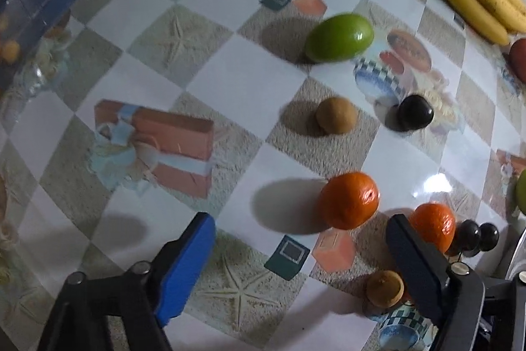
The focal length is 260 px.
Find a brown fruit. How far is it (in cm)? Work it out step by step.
Location: (336, 115)
Opposite edges: (323, 100), (350, 131)
Size in the image = √((350 - 323)² + (131 - 100)²) = 41 px
Physical size ≈ 2.7 cm
Depth = focal length · physical size / size in the image = 260 · 2.7 / 41 = 17.1 cm
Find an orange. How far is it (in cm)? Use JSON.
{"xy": [349, 200], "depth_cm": 13.5}
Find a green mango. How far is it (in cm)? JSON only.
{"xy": [340, 36], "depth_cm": 16.9}
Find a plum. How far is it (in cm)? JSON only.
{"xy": [415, 111], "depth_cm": 18.3}
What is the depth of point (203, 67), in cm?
17.1
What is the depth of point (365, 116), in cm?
19.2
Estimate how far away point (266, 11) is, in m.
0.197
